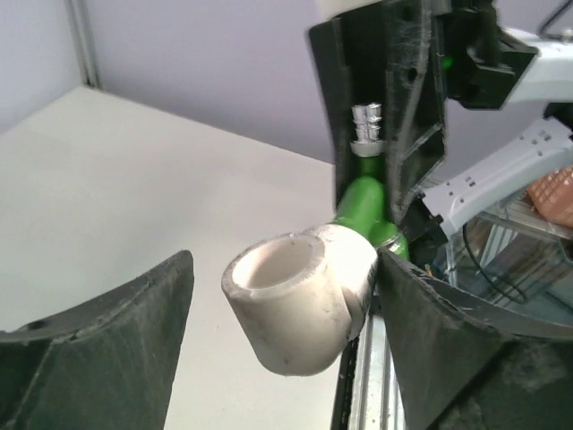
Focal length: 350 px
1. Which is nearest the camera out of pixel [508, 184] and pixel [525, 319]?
Pixel [525, 319]
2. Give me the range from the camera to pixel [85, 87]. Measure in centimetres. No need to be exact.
About 83 centimetres
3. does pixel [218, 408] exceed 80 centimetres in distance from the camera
No
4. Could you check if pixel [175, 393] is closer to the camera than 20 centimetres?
No
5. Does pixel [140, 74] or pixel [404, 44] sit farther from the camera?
Pixel [140, 74]
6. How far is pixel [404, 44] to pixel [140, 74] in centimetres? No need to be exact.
About 80 centimetres
